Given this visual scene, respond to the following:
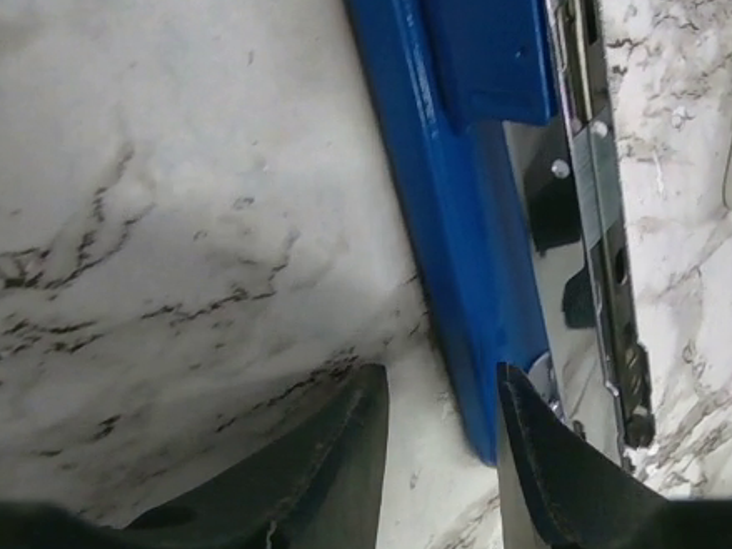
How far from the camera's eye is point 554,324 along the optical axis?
0.488 feet

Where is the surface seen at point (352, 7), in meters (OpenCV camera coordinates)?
(-0.002, -0.044, 0.121)

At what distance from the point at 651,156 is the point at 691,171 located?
2.8cm

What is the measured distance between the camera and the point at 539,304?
147 millimetres

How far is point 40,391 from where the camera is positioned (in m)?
0.110

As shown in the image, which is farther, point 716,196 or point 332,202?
point 716,196

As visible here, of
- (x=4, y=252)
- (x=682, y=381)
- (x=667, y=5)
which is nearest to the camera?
(x=4, y=252)

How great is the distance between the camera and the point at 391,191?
140mm

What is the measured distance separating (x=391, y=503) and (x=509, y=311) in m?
0.056

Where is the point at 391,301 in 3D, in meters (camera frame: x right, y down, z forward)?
(0.006, 0.005, 0.149)

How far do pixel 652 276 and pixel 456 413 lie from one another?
0.090 m

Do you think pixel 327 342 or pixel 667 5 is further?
pixel 667 5

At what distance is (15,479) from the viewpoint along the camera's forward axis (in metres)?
0.112

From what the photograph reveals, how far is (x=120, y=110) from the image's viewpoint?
0.343 feet

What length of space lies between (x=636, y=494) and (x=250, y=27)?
8.5 centimetres

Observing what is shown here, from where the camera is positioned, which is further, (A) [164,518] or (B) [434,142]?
(B) [434,142]

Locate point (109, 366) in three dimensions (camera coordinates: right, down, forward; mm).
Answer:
(-38, 14, 115)

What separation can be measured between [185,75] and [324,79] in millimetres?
24

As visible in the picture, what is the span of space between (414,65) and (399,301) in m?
0.051

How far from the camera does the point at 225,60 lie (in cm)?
11.1

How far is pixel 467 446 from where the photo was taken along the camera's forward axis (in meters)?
0.184

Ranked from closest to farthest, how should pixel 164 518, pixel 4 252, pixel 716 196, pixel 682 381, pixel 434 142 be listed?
pixel 164 518, pixel 4 252, pixel 434 142, pixel 716 196, pixel 682 381

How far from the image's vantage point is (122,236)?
0.362 feet
